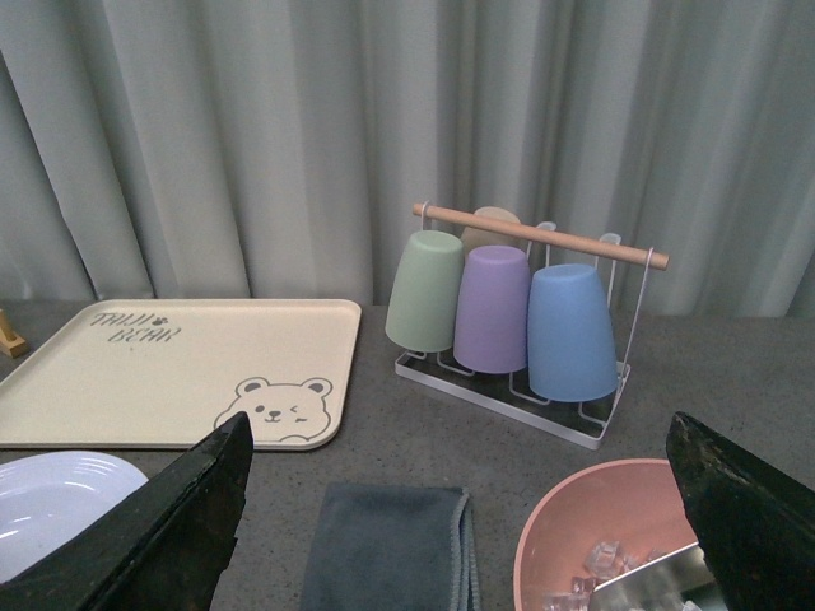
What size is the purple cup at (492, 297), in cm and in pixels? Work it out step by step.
Actual span ≈ 11.8 cm
Endpoints: (489, 372), (495, 246)
Span in pixels = √((495 - 489)² + (372 - 246)²) = 126 px
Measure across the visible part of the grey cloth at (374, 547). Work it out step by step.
Actual span ≈ 12.1 cm
Endpoints: (311, 547), (473, 547)
Span in pixels = 473 - 311 = 162 px
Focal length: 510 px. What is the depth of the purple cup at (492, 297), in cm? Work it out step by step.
Depth = focal length × actual span / span in pixels = 510 × 11.8 / 126 = 47.8 cm
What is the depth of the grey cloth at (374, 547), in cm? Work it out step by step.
Depth = focal length × actual span / span in pixels = 510 × 12.1 / 162 = 38.1 cm
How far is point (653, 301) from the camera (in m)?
0.71
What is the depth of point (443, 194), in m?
0.65
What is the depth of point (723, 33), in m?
0.55
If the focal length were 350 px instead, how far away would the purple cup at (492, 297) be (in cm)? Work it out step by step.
Depth = focal length × actual span / span in pixels = 350 × 11.8 / 126 = 32.8 cm
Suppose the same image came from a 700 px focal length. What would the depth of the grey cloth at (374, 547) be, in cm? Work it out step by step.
Depth = focal length × actual span / span in pixels = 700 × 12.1 / 162 = 52.3 cm
